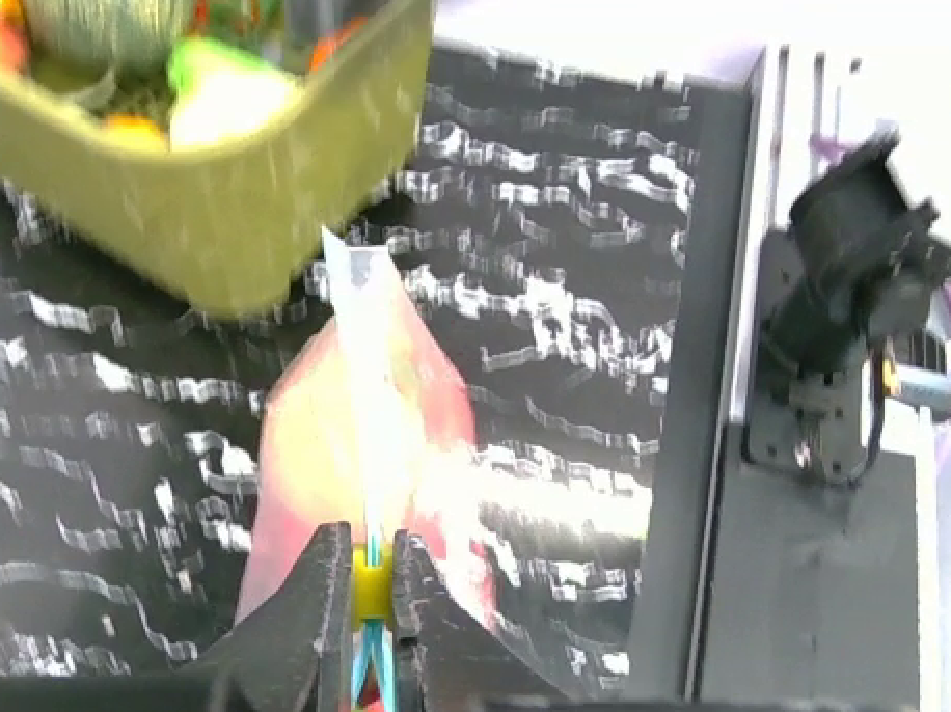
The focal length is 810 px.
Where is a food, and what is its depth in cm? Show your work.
Location: (104, 7)
Edge pixels: (25, 9), (194, 9)
Span in the image = 194 − 25 = 169 px
Physical span ≈ 11.3 cm
Depth = focal length × physical span ÷ span in the image = 810 × 11.3 ÷ 169 = 54.2 cm
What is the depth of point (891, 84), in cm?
66.9
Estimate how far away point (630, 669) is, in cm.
45.6
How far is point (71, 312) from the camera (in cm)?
55.5
